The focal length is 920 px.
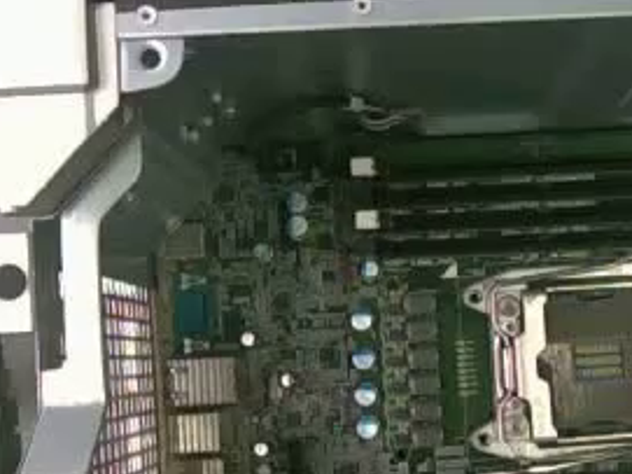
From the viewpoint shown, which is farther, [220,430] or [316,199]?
[316,199]

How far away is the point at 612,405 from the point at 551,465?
0.033m

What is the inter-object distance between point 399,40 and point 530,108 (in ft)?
0.339

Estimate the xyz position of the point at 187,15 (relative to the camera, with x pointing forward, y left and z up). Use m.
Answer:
(0.226, 0.029, 0.051)

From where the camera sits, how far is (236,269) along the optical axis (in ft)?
1.209

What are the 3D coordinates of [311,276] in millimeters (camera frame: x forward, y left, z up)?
(365, 1, -16)

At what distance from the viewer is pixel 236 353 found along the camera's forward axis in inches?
14.25

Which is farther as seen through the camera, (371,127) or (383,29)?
(371,127)

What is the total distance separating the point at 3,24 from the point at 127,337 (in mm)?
109

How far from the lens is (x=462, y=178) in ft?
1.180

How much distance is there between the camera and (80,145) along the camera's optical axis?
0.227 meters

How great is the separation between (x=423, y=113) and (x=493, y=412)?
0.118 metres

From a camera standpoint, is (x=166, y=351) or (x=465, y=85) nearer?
(x=465, y=85)

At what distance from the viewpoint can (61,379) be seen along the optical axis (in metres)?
0.232

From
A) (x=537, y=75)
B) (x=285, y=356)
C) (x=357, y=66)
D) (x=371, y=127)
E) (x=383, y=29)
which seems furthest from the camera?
(x=285, y=356)

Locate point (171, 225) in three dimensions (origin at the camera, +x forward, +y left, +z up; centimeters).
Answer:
(30.2, 4.5, 0.3)

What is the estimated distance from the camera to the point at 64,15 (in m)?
0.227

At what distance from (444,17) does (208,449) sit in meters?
0.183

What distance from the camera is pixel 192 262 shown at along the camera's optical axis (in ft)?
1.208

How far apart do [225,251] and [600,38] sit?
18.0 centimetres

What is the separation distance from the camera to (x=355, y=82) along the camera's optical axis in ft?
0.900

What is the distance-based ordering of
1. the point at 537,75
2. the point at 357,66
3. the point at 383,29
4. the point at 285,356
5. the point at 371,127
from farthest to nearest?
the point at 285,356
the point at 371,127
the point at 537,75
the point at 357,66
the point at 383,29

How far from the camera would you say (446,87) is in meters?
0.285
